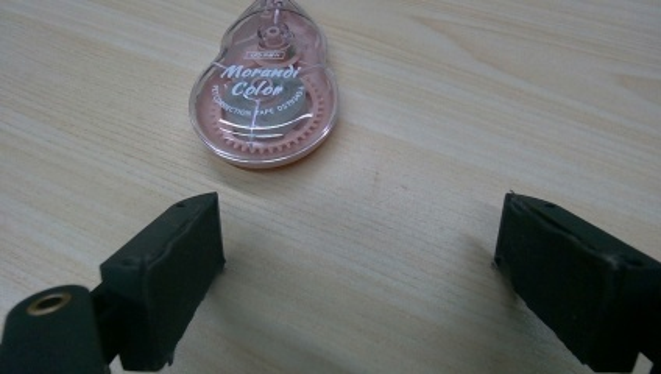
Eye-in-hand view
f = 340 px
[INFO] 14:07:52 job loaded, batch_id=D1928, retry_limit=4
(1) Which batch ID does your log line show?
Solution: D1928
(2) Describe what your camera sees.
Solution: A pink correction tape in a clear plastic case lies on a light wood-grain surface, with two black gripper fingers open in the foreground.
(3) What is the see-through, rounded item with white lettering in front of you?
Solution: It is a correction tape dispenser.
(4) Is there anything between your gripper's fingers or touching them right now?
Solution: No, my gripper is open and isn't holding anything.
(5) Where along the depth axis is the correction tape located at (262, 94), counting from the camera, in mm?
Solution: 111 mm
